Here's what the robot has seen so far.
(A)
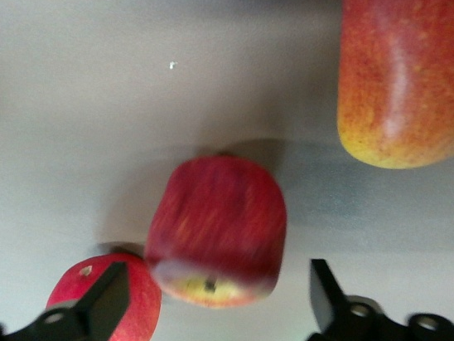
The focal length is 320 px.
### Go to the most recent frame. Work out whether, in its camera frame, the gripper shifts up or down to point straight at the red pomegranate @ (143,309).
down

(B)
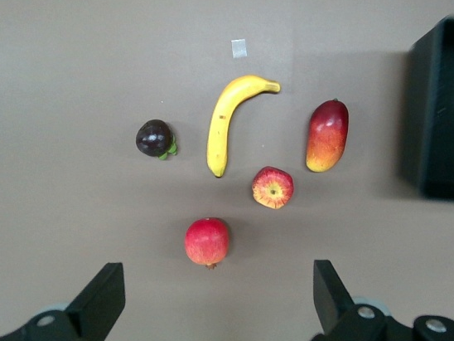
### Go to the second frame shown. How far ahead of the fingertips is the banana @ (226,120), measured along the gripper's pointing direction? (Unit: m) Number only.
0.375

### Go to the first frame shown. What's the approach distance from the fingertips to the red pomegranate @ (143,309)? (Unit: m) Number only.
0.054

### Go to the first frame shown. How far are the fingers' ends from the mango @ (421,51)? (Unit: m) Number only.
0.133

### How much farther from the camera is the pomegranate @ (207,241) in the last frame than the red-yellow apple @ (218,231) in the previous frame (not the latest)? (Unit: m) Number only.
0.402

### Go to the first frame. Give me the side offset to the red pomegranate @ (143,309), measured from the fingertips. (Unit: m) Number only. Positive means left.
0.058

